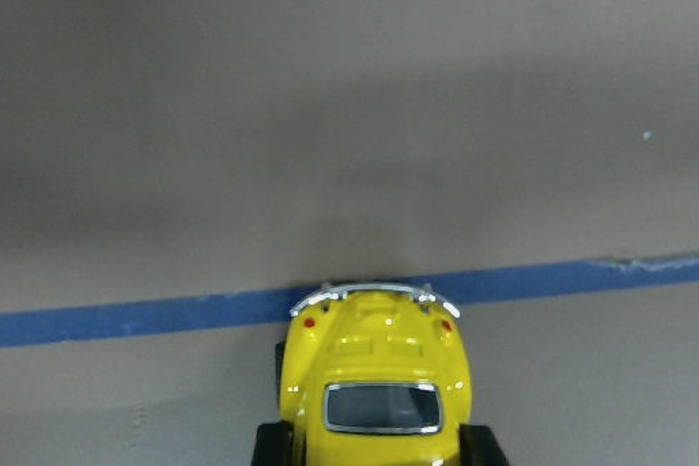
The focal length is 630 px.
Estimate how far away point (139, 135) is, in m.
0.149
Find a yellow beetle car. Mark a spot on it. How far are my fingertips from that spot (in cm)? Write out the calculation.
Where the fingertips would meet: pixel (372, 463), depth: about 16.0 cm
Yellow beetle car: pixel (371, 370), depth: about 13.9 cm
Forward = object depth - fingertip depth = 13.9 - 16.0 = -2.1 cm
Right of the fingertips: about -0.2 cm
Down from the fingertips: about -2.8 cm
Straight-line distance = sqrt(forward^2 + right^2 + down^2) = sqrt((-2.1)^2 + (-0.2)^2 + (-2.8)^2) = 3.5 cm
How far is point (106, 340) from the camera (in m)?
0.170
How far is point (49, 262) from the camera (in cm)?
16.0
